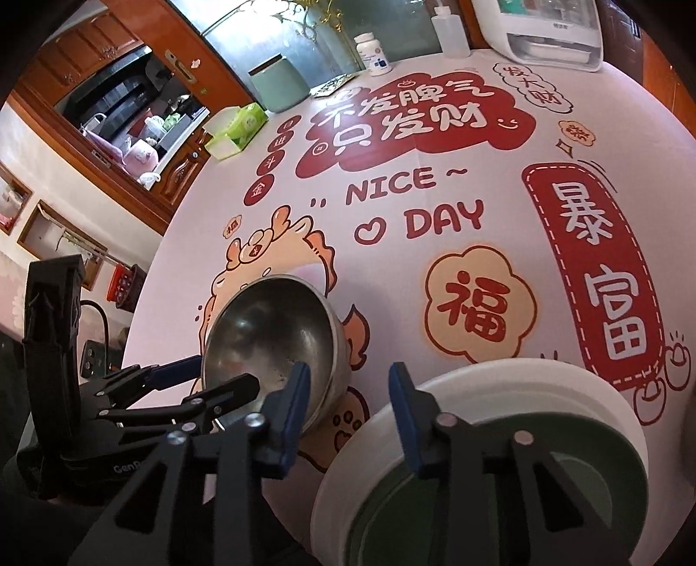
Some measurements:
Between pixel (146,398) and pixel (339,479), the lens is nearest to pixel (339,479).
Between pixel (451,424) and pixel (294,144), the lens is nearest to pixel (451,424).
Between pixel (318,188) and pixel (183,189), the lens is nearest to pixel (318,188).
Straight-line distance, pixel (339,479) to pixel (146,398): 0.329m.
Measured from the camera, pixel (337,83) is 0.443m away.
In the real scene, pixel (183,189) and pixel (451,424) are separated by 1.624m, point to point.
